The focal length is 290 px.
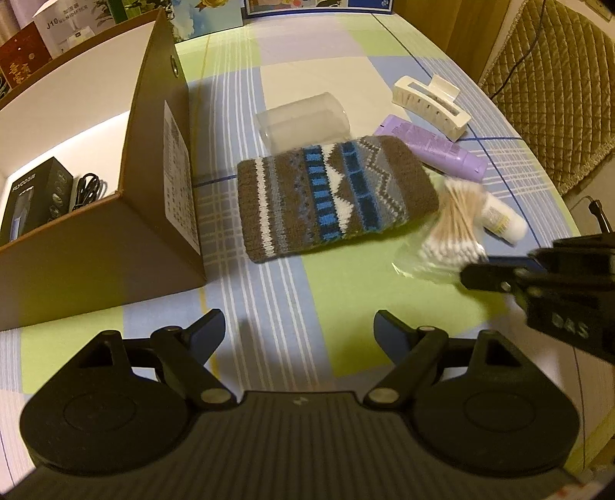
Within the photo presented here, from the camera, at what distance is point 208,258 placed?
20.5 cm

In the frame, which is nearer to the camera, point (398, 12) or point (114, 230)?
point (114, 230)

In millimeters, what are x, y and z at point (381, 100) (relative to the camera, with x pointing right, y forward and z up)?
(89, 280, 158)

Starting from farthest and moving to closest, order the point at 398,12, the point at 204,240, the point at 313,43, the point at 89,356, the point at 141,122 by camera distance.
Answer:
the point at 398,12 → the point at 313,43 → the point at 204,240 → the point at 141,122 → the point at 89,356

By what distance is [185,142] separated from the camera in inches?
8.90

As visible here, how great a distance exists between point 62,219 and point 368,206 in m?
0.17

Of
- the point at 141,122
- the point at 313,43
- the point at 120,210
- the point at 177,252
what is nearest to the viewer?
the point at 120,210

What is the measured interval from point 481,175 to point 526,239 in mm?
79

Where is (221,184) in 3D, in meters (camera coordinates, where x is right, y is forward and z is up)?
(-0.068, 0.233, 0.050)

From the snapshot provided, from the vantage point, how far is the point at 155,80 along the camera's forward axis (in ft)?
0.49

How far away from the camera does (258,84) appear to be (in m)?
0.29

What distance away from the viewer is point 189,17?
12.72 inches

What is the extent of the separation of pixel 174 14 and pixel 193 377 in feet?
1.62

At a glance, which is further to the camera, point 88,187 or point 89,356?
point 88,187

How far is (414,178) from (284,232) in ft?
0.32

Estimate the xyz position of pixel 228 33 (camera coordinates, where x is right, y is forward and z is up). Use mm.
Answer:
(-116, 361, 340)

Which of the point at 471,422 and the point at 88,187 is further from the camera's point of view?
the point at 88,187

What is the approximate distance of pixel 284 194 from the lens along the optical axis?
205 mm

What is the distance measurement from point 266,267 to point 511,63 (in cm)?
83.7

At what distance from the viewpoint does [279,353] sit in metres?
0.18

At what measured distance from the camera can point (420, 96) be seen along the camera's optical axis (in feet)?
0.81

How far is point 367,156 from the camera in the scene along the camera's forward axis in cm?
20.6

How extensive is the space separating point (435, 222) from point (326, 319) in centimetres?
10.2
